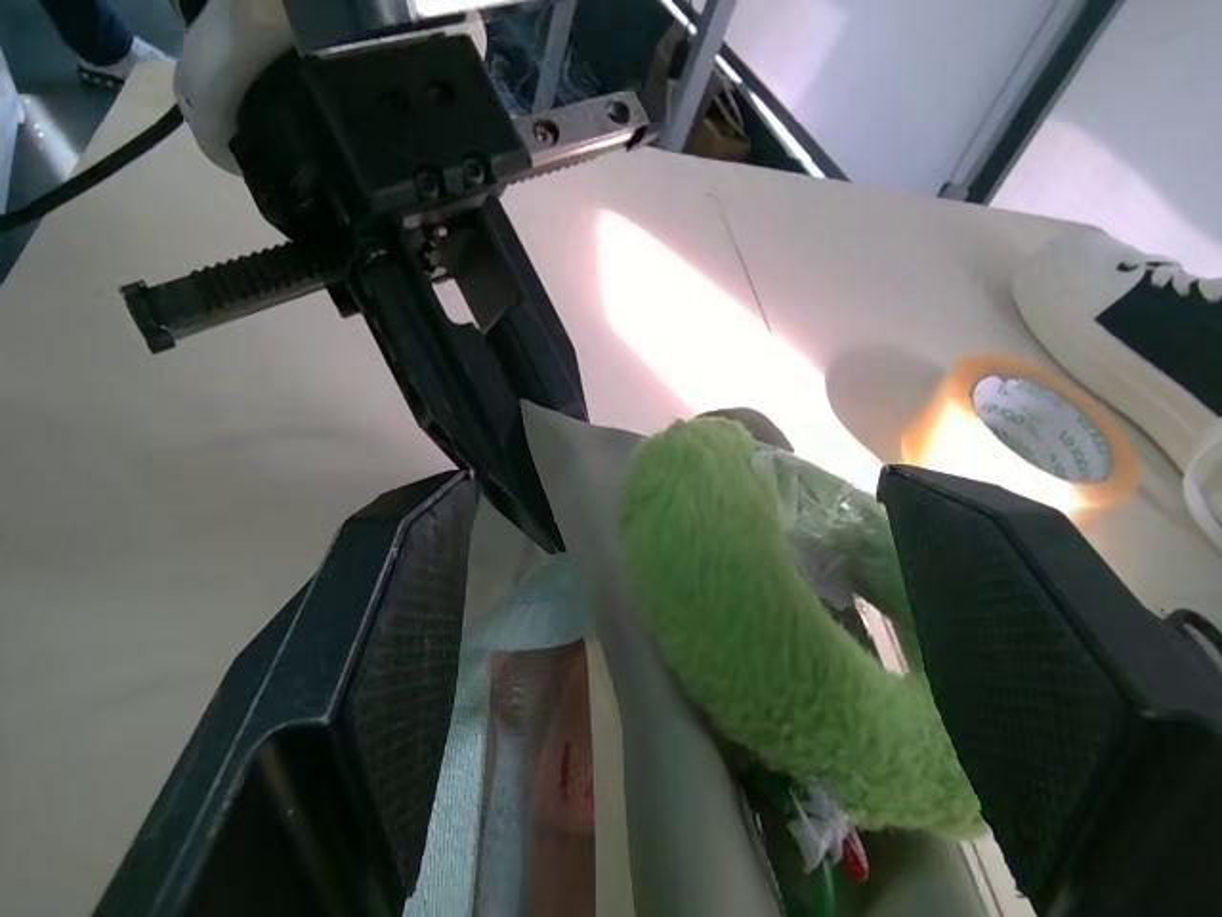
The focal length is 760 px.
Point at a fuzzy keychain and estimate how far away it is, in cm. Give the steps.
Location: (764, 629)
Edge pixels: (713, 414), (844, 818)
Apparent size = sqrt((844 - 713)^2 + (818 - 414)^2) = 425 px
Actual size: about 5.7 cm
Distance = focal length * actual size / apparent size = 760 * 5.7 / 425 = 10.2 cm
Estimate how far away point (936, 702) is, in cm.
9.2
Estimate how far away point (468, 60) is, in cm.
15.0
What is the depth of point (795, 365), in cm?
41.5
